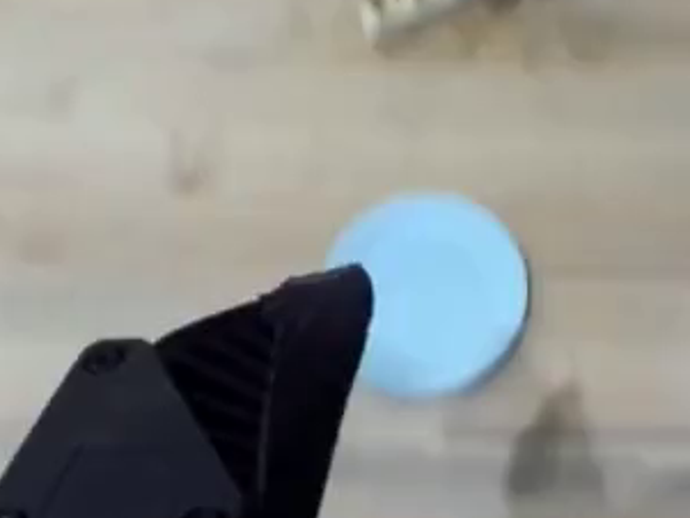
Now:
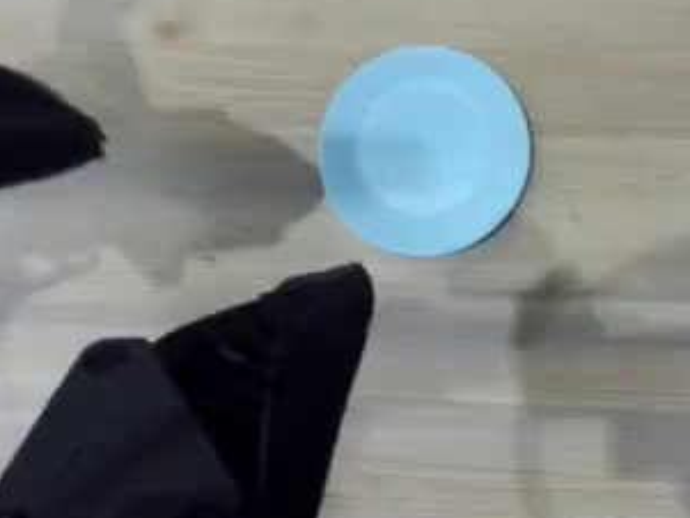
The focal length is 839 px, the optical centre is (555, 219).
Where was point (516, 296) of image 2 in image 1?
[513, 436]
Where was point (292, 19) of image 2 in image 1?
[305, 173]
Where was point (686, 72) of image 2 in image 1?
[678, 221]
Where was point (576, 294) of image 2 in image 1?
[574, 433]
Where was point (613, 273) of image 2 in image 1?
[610, 409]
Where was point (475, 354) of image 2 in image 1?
[467, 503]
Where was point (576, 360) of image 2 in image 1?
[572, 511]
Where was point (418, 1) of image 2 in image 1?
[424, 157]
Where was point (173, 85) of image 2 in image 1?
[184, 233]
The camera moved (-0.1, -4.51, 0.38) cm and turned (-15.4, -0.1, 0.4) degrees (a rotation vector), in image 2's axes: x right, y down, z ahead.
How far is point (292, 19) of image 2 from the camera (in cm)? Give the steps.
Match in image 1: (305, 173)
Lens distortion: small
Corrected for the turn = (305, 173) rotated by (15.4, 0.1, -0.4) degrees = (292, -60)
Disparity in y = -60 − 19 = -79 px
Pixels from centre = -60 − 219 = -279 px
Depth = (focal length × move down − pixels from centre × move ahead) / disparity = (839 × (-4.51) − (-279) × 0.38) / (-79) = (-3783.89 − (-106.02)) / (-79) = -3677.87 / (-79) = 46.6 cm
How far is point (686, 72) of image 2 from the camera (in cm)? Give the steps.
Match in image 1: (678, 221)
Lens distortion: small
Corrected for the turn = (678, 221) rotated by (15.4, 0.1, -0.4) degrees = (683, -11)
Disparity in y = -11 − 72 = -83 px
Pixels from centre = -11 − 219 = -230 px
Depth = (focal length × move down − pixels from centre × move ahead) / disparity = (839 × (-4.51) − (-230) × 0.38) / (-83) = (-3783.89 − (-87.4)) / (-83) = -3696.49 / (-83) = 44.5 cm
